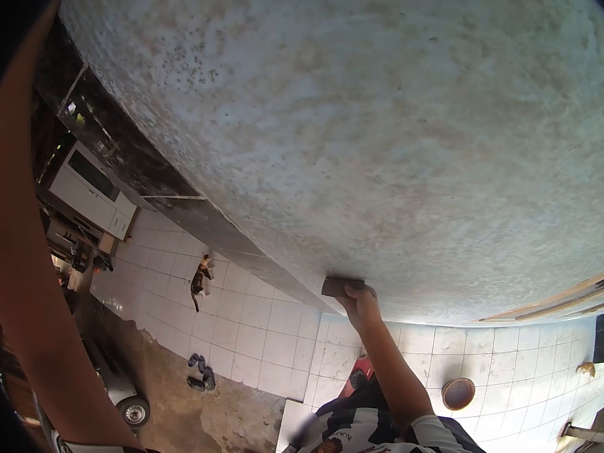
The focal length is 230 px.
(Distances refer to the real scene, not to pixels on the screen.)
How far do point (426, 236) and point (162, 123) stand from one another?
32.6cm

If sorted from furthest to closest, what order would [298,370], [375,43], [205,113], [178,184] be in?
[298,370] > [178,184] > [205,113] > [375,43]

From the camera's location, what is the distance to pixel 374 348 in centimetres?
41.8

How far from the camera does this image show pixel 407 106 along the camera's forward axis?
0.118m

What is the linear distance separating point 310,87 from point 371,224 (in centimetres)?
18.9

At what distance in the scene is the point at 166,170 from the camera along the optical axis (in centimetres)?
25.9

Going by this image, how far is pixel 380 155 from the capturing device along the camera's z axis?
0.166 m

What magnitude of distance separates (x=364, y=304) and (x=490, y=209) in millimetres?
333

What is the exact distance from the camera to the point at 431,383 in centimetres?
134.7

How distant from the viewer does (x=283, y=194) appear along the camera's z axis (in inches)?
10.18

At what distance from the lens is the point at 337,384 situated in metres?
1.572

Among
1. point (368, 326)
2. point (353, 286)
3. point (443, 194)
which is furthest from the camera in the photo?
point (353, 286)

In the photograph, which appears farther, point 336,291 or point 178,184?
point 336,291

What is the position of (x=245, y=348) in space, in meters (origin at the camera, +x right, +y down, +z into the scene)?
(-0.575, 1.184, 2.004)

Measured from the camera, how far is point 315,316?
76.29 inches

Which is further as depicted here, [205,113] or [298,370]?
[298,370]

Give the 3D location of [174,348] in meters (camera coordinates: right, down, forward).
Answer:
(-1.551, 1.428, 2.183)

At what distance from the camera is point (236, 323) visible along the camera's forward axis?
7.077ft

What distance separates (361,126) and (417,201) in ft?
0.346

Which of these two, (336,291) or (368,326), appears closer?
(368,326)

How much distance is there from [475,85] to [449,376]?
6.902 feet

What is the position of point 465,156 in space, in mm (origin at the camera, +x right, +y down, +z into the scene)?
(120, -54, 135)

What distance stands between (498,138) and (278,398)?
2.299 meters
